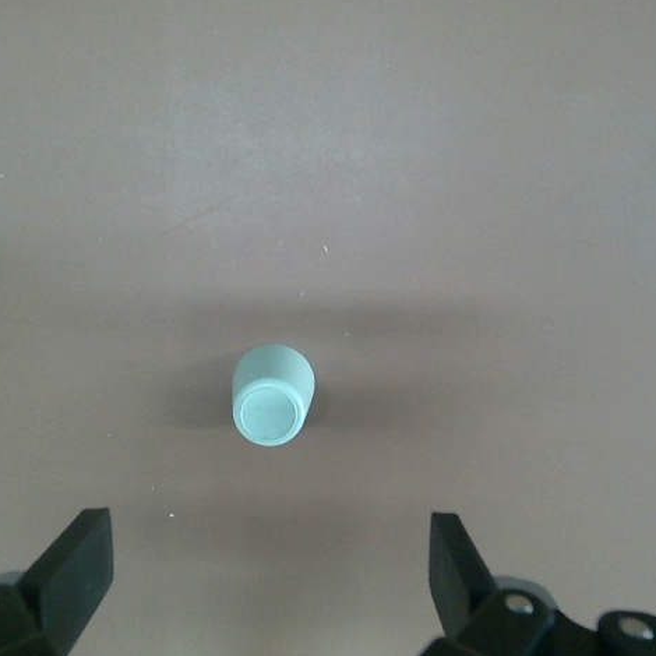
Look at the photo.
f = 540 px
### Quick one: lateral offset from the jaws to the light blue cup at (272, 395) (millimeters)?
left: 17 millimeters

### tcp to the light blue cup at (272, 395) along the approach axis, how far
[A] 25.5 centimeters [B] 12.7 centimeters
A

